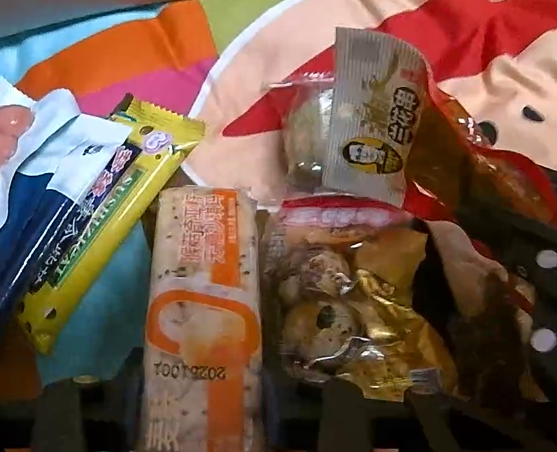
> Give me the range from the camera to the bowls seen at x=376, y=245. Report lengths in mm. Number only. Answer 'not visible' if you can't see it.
not visible
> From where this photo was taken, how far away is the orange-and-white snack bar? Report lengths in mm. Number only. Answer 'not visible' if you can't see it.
138
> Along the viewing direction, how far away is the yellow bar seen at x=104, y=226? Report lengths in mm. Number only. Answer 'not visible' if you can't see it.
182
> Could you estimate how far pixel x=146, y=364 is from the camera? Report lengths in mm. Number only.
126
